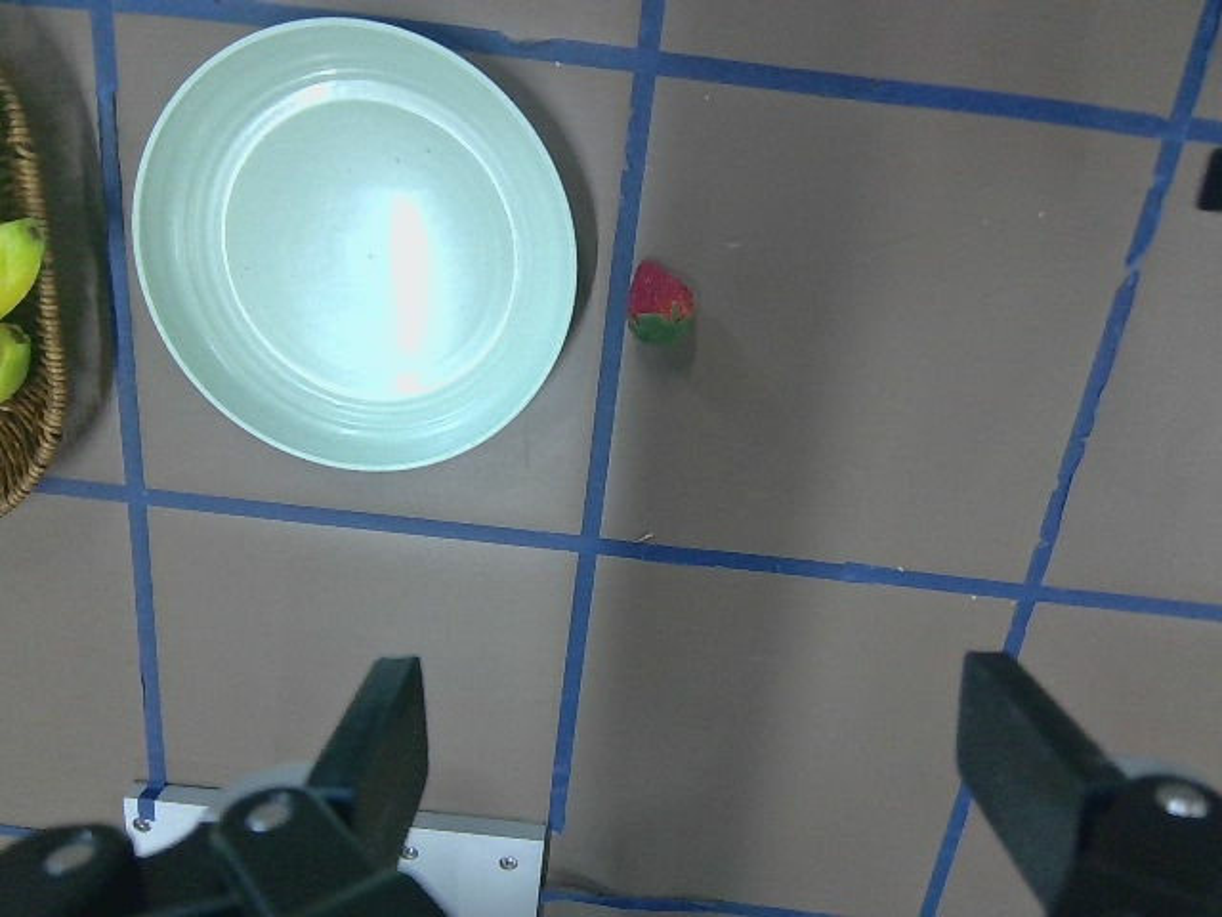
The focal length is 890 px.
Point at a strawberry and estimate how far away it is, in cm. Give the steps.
Location: (659, 297)
Endpoints: (661, 266), (661, 342)
Size in pixels = 342 - 266 = 76 px
Actual size ~ 3.6 cm
Distance = focal length * actual size / size in pixels = 890 * 3.6 / 76 = 42.2 cm
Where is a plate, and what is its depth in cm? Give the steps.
Location: (354, 247)
Endpoints: (251, 37), (458, 452)
Size in pixels = sqrt((458 - 251)**2 + (452 - 37)**2) = 464 px
Actual size ~ 19.6 cm
Distance = focal length * actual size / size in pixels = 890 * 19.6 / 464 = 37.6 cm
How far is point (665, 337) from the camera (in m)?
0.405
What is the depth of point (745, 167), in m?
0.403
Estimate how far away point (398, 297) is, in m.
0.420
